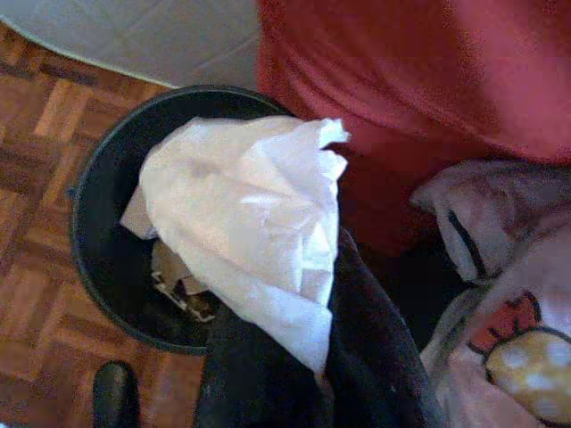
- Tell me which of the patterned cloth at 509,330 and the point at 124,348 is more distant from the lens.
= point at 124,348
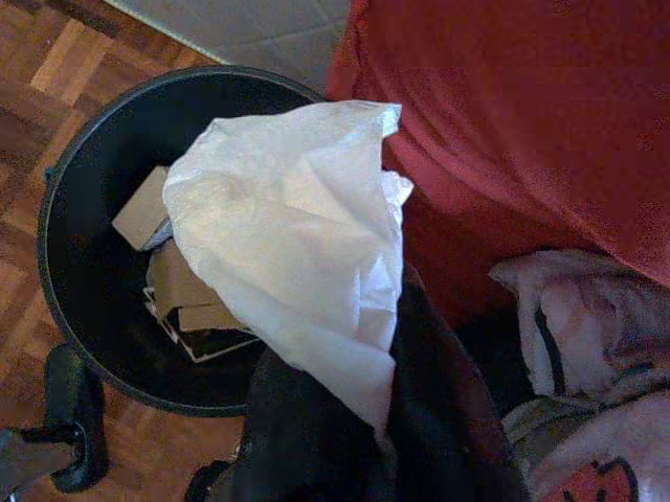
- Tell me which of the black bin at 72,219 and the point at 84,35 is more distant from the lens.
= point at 84,35
